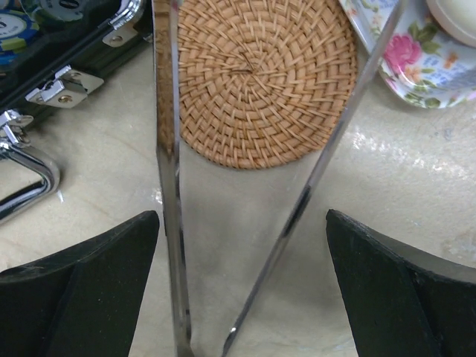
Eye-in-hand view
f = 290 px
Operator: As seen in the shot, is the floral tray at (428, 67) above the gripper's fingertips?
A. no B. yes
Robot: B
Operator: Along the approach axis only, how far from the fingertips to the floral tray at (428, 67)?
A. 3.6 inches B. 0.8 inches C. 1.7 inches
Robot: C
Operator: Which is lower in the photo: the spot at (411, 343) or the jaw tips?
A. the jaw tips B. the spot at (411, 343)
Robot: B
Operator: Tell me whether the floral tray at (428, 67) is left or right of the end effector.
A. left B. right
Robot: B
